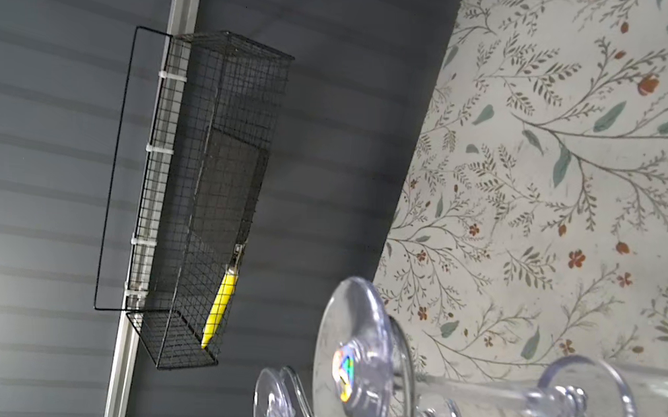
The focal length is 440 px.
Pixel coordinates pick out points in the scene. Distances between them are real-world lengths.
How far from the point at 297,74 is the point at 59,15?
32.1cm

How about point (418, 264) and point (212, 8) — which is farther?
point (418, 264)

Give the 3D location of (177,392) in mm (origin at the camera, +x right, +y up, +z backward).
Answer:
(-265, -293, -690)

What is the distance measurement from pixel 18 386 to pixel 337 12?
27.67 inches

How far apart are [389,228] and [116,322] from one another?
478 millimetres

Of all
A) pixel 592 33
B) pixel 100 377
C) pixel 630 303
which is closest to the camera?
pixel 630 303

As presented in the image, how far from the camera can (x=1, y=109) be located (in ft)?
1.629

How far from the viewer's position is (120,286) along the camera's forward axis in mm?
608

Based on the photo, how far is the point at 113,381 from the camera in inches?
24.45

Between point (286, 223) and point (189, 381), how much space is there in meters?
0.301

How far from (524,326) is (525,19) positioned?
33.0 cm

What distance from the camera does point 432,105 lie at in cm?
70.8

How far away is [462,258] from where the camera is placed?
23.69 inches

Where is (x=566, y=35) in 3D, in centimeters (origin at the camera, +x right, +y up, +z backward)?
(23.0, 16.2, -55.0)

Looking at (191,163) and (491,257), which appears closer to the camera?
(491,257)

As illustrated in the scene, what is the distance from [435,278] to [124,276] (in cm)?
44.2

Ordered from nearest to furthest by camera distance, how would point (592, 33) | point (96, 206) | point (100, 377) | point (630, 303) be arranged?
1. point (630, 303)
2. point (592, 33)
3. point (96, 206)
4. point (100, 377)

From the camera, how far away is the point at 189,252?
2.055 ft

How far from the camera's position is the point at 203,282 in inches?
25.43

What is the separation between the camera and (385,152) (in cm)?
76.3

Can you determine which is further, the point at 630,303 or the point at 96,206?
the point at 96,206

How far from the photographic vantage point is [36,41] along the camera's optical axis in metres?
0.503

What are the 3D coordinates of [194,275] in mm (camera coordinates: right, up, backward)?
(-214, -95, -639)
